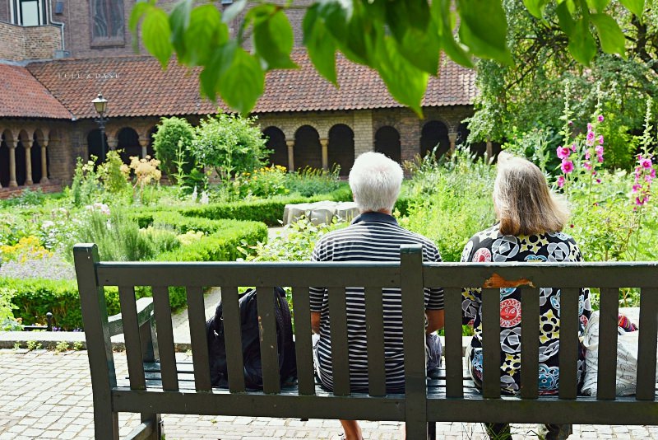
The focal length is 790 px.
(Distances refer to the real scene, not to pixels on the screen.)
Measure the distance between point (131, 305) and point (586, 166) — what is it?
4.79m

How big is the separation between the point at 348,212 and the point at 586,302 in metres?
10.1

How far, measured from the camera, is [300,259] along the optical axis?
21.2ft

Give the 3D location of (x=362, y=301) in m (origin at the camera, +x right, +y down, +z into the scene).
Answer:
(0.13, 0.31, 2.98)

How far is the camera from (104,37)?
3203cm

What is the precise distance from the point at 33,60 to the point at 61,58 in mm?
974

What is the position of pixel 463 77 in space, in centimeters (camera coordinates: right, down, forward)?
(394, -419, 2305)

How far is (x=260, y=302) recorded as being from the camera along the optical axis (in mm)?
2746

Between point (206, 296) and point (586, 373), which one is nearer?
point (586, 373)

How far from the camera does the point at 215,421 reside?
157 inches

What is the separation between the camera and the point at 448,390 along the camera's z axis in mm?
2719

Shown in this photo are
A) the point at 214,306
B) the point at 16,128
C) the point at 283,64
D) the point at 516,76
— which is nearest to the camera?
the point at 283,64

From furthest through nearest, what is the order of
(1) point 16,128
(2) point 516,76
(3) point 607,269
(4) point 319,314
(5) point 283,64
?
(1) point 16,128 → (2) point 516,76 → (4) point 319,314 → (3) point 607,269 → (5) point 283,64

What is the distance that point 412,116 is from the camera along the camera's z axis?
23.4 m

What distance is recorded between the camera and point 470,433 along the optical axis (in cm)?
369

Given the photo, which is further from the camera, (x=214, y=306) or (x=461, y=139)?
(x=461, y=139)

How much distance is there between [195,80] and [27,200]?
8.03 m

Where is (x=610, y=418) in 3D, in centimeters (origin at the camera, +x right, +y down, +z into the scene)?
(95, 67, 266)

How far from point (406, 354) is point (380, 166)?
80cm

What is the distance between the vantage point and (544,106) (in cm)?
1731

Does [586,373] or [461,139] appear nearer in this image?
[586,373]

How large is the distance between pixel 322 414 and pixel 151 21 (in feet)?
6.56

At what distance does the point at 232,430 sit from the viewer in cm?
389
